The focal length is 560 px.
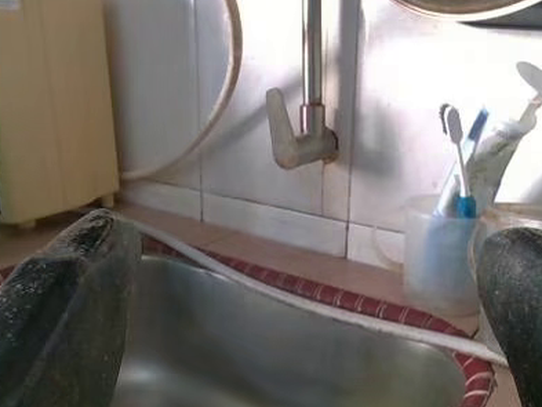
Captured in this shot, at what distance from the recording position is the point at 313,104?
1.588 ft

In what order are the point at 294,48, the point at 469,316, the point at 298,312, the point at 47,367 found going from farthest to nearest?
the point at 294,48 > the point at 298,312 > the point at 469,316 > the point at 47,367

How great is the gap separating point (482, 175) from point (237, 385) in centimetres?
29.8

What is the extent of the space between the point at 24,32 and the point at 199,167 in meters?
0.219

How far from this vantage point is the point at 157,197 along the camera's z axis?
0.665 m

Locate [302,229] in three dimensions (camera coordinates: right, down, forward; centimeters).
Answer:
(3.1, 2.5, 55.2)

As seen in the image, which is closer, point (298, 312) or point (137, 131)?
point (298, 312)

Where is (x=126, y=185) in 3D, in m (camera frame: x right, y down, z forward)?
(-0.180, -0.023, 0.691)

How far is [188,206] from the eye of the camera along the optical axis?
0.639m

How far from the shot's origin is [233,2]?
0.433 metres

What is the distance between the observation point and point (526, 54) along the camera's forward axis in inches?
15.91

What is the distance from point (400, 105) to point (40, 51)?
0.360 metres

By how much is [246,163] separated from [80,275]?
508mm

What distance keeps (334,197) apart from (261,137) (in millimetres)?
99

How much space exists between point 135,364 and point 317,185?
262 millimetres

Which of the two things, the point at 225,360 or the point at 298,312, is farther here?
the point at 225,360

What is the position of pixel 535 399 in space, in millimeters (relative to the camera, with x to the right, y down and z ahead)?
(39, 29, 81)

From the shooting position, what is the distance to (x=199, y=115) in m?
0.602

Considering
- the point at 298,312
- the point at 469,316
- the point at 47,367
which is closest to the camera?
the point at 47,367

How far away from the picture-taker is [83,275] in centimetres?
7.3

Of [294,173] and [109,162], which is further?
[109,162]

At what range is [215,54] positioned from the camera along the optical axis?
573 millimetres

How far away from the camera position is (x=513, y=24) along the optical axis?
0.399m
